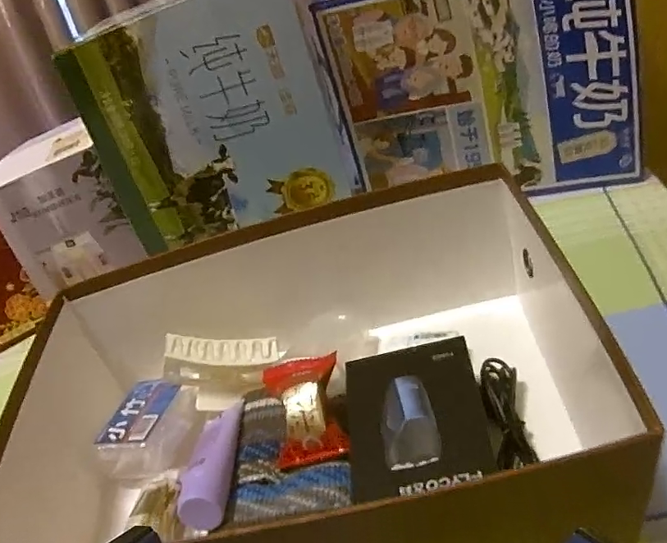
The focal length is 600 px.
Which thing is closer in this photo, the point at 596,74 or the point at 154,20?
the point at 154,20

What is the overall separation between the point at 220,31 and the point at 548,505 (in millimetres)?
409

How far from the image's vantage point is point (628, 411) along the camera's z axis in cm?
23.4

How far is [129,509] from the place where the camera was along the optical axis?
0.394m

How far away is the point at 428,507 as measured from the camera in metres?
0.214

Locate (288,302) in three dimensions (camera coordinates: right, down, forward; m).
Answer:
(-0.033, 0.023, 0.455)

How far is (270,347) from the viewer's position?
440 millimetres

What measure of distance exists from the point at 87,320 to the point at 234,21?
0.258m

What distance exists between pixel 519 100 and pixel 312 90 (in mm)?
185

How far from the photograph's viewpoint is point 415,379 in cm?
36.1

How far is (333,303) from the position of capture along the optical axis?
0.457 m

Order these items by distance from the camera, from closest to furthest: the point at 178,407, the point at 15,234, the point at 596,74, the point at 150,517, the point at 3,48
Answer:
the point at 150,517, the point at 178,407, the point at 596,74, the point at 15,234, the point at 3,48

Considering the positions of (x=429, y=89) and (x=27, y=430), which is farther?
(x=429, y=89)

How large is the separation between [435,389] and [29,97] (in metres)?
1.438

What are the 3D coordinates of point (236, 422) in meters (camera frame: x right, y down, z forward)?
(-0.066, 0.100, 0.402)

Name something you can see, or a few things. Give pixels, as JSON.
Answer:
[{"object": "black cable", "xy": [505, 409]}]

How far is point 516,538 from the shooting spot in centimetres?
23.2

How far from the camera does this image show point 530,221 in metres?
0.357
